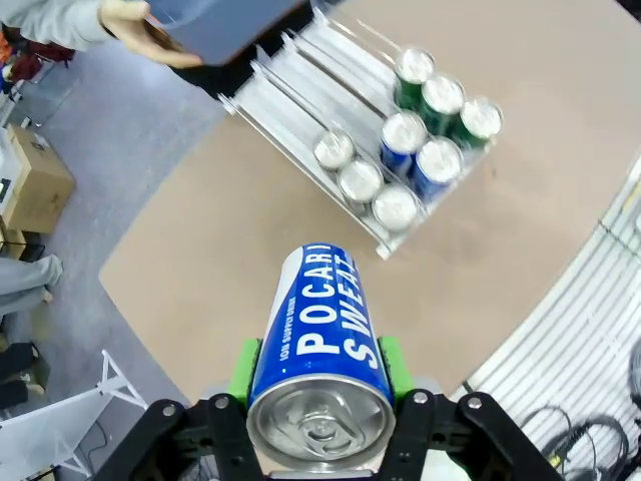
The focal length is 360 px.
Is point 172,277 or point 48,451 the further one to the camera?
point 48,451

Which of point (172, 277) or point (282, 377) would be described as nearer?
point (282, 377)

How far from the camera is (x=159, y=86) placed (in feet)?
5.497

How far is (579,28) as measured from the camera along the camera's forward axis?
1.562 feet

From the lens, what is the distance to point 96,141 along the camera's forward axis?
5.687 feet

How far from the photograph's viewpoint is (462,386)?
0.586m

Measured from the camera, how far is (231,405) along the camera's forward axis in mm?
100

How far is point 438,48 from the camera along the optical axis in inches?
20.78

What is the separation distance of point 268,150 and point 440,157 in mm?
295

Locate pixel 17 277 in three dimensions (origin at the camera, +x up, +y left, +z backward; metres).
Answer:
(-0.177, 1.576, -1.384)

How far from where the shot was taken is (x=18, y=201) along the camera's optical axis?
1.393m

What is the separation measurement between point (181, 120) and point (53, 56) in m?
1.110

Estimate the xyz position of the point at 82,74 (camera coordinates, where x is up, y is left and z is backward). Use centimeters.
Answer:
(111.4, 158.2, -182.7)

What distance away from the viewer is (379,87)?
1.764ft

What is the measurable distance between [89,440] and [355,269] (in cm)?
237.2

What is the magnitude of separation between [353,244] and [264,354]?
425 mm

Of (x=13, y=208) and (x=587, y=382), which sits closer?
(x=587, y=382)

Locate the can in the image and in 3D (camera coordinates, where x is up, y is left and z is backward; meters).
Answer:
[315,312], at (-0.025, 0.002, -0.130)
